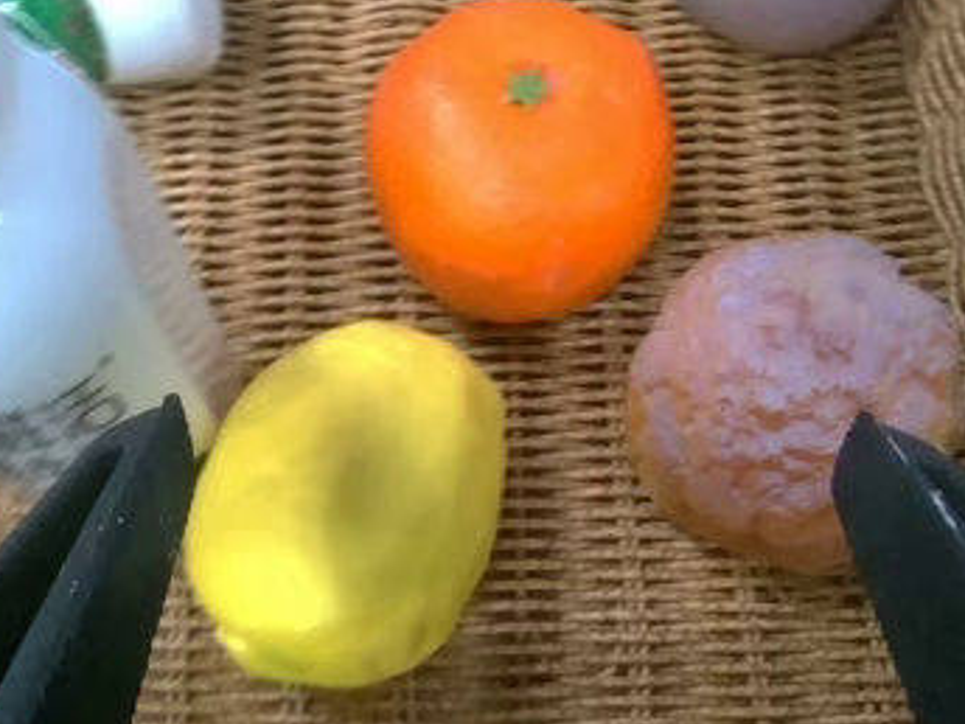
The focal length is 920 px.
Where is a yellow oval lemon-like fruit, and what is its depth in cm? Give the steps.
Position in the image: (349, 489)
Endpoints: (294, 684), (401, 326)
Size in the image = sqrt((401 - 294)^2 + (684 - 326)^2) = 374 px
Actual size: about 7.5 cm
Depth = focal length * actual size / size in the image = 920 * 7.5 / 374 = 18.4 cm
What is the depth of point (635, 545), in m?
0.232
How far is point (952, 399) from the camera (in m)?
0.188
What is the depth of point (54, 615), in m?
0.088
